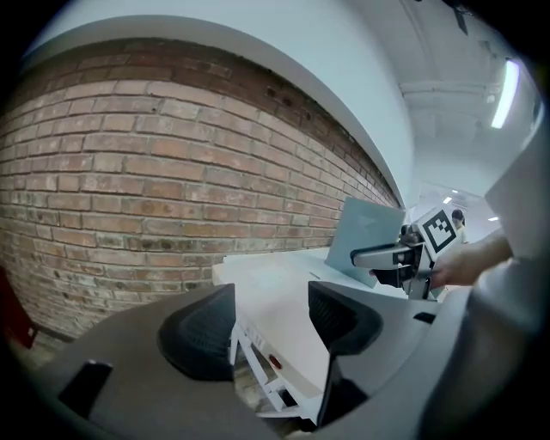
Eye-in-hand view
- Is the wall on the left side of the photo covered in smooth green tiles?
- No, the wall on the left is made of reddish-brown brick.
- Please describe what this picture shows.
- This wide-angle view from a gripper shows its two open dark fingers in front of a white table beside a brick wall, with a grey-blue panel on the table and a hand near another device bearing a black-and-white square marker on the right.
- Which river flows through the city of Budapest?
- The Danube.
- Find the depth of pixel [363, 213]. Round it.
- Roughly 0.44m.
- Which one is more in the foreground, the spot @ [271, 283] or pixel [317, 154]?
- The spot @ [271, 283].
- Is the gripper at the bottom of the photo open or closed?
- The gripper is open, with a clear gap between its two dark fingertips.
